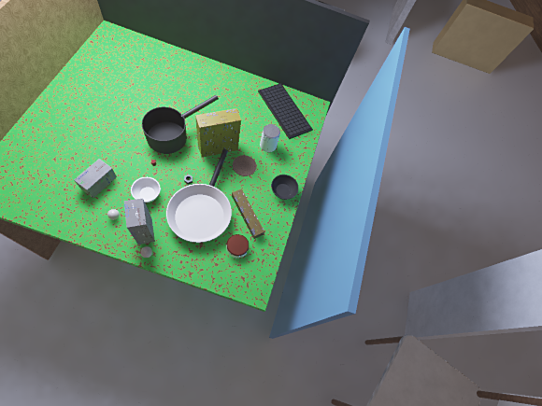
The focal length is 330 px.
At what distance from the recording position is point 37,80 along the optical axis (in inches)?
53.74

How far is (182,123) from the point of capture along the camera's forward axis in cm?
140.2

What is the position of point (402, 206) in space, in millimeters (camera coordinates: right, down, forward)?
(945, 26, 2371)

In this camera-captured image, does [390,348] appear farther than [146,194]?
Yes

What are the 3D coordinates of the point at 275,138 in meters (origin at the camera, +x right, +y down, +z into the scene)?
(0.017, -0.267, 1.367)

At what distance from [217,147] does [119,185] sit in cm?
41.1

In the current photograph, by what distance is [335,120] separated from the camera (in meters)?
2.61

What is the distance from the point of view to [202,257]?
47.89 inches

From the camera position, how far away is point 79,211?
121.8 centimetres

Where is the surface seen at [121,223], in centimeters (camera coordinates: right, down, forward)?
(-55.9, 7.6, 122.3)

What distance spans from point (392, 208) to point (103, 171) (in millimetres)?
1872

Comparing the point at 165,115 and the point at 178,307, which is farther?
the point at 178,307

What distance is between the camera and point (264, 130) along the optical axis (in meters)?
1.37

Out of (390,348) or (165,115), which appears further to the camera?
(390,348)

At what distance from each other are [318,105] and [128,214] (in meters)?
1.02

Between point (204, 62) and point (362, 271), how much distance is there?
4.280ft

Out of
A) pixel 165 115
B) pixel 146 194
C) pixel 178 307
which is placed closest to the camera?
pixel 146 194

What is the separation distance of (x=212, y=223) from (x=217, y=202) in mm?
94

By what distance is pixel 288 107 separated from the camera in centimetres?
156.2

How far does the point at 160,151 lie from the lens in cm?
136.2

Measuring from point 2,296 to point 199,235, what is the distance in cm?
131.2

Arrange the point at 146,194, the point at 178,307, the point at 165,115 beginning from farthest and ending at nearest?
the point at 178,307 → the point at 165,115 → the point at 146,194

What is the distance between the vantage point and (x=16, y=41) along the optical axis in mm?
1212
